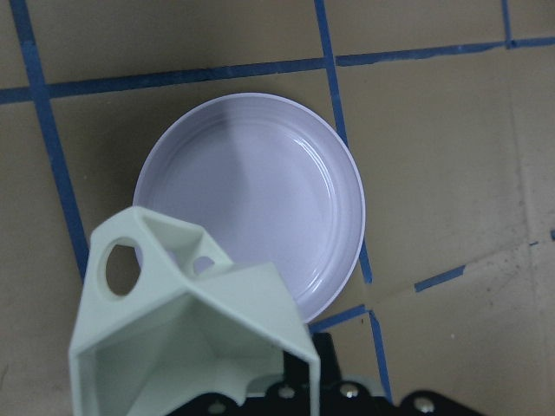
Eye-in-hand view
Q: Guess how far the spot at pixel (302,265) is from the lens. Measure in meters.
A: Roughly 0.362 meters from the viewpoint.
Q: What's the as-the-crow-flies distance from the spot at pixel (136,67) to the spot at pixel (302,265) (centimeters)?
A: approx 21.3 centimeters
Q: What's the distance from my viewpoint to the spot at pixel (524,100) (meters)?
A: Around 0.477 meters.
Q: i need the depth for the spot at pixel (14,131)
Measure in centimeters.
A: 27.6 centimeters, roughly.
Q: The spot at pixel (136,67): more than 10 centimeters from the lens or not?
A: yes
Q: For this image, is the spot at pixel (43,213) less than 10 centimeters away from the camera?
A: no
